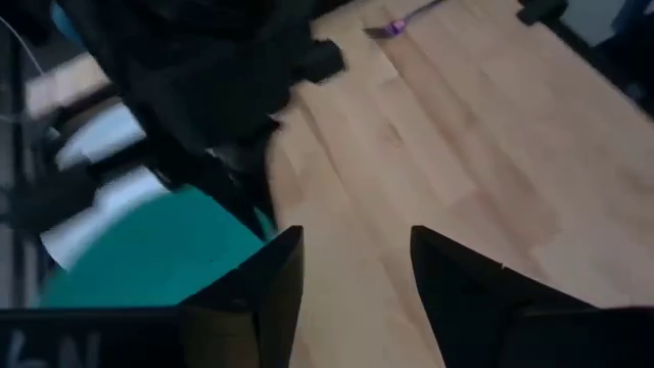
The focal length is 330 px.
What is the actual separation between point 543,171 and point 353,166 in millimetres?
215

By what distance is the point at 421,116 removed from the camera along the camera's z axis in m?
0.424

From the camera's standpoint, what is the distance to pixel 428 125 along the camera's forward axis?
16.41 inches

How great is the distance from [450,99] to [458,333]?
398 millimetres

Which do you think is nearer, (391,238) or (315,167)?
(391,238)

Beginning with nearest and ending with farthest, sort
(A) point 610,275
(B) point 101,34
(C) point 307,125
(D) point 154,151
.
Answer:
1. (B) point 101,34
2. (D) point 154,151
3. (A) point 610,275
4. (C) point 307,125

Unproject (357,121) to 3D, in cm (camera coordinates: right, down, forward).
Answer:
(3.7, -8.8, 43.9)

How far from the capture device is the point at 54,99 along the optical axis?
22.35 inches

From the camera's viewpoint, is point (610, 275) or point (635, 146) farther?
point (635, 146)

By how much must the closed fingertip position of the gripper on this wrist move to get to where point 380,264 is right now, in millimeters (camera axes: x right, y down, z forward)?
(46, 66, 255)

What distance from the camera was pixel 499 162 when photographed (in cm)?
38.2

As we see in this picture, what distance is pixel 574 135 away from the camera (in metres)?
0.376

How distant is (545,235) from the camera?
34.3cm

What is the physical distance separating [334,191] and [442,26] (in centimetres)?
29.0

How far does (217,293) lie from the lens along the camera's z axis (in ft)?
0.207

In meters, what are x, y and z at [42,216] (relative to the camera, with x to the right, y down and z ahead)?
(-0.117, 0.012, 0.134)

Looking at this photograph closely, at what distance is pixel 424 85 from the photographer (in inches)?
17.32

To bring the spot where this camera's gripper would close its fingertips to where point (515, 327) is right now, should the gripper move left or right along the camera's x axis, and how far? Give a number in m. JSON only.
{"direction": "right", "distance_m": 0.022}

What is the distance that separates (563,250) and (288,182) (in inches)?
12.34

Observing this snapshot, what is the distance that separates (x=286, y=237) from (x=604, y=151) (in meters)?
0.418

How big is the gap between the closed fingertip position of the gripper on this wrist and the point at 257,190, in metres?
0.105

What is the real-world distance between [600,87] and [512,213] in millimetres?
196

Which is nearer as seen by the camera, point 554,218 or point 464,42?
point 554,218

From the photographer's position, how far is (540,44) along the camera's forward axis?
1.403 ft

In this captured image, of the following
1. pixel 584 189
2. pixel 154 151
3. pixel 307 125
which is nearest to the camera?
pixel 154 151

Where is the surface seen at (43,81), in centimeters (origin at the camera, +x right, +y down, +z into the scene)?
(-52.1, -19.3, 59.6)

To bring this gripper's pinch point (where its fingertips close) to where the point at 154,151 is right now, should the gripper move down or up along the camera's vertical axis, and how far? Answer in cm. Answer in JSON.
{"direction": "up", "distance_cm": 3.7}
